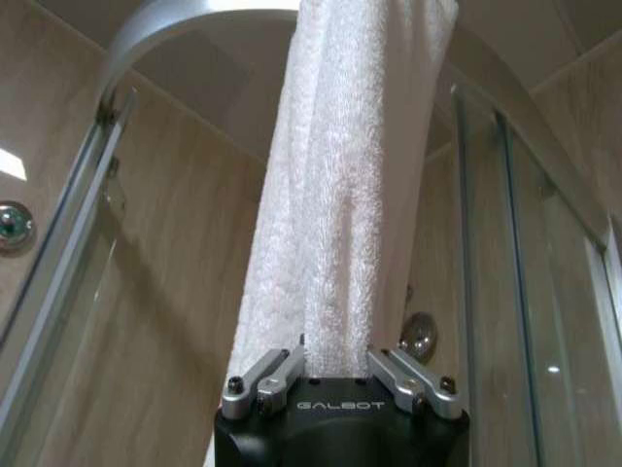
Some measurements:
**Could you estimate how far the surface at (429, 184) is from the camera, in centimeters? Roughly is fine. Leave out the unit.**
99

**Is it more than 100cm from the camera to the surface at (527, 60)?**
no

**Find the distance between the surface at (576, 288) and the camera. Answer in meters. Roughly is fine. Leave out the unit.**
0.57

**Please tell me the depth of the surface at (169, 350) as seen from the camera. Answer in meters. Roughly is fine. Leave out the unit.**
0.91

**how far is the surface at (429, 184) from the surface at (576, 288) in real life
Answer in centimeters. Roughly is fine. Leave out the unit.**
48

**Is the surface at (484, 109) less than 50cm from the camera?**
yes

